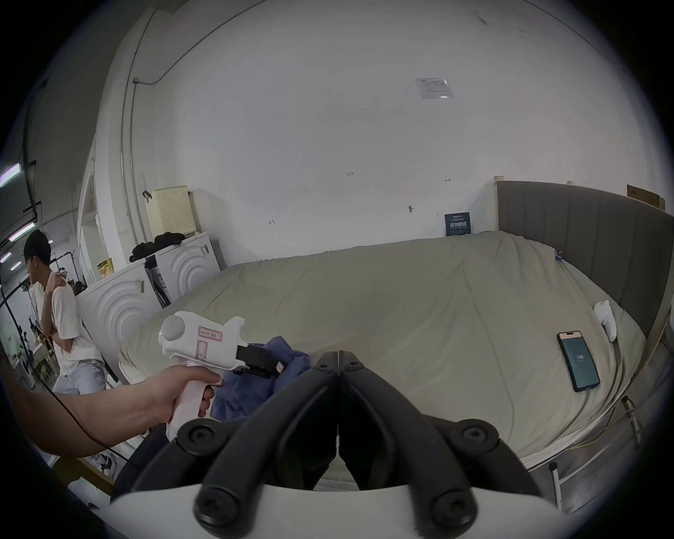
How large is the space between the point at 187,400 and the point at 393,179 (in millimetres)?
1350

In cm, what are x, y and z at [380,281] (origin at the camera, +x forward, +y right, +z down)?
(72.0, 16.0, 4.3)

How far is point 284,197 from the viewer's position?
1.353m

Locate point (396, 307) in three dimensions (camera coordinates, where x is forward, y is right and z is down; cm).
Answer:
(54.6, 16.9, 10.8)

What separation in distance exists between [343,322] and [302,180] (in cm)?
109.4

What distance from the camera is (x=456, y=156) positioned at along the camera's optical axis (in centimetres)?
98.0

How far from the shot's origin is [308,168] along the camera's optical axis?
1.238 meters

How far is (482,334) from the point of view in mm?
360

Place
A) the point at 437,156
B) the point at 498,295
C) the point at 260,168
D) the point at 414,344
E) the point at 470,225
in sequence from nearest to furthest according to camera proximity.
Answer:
the point at 414,344, the point at 498,295, the point at 437,156, the point at 470,225, the point at 260,168

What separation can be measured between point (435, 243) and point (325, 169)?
0.836m

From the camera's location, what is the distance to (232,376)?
0.322 meters

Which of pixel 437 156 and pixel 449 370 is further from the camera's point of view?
pixel 437 156

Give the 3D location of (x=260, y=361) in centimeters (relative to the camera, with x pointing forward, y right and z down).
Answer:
(31.4, -13.6, 16.3)

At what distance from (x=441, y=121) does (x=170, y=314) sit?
1947 millimetres

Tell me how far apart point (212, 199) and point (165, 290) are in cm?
89.5

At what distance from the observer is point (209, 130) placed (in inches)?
49.17

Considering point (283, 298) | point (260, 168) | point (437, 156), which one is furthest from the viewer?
point (260, 168)

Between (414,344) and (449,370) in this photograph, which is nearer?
(449,370)

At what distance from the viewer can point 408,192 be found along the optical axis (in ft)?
3.789

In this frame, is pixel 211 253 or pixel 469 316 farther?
pixel 211 253

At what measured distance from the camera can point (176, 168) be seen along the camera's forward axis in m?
1.463

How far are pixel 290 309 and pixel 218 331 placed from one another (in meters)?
0.387

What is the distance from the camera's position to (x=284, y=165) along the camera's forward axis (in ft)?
4.141
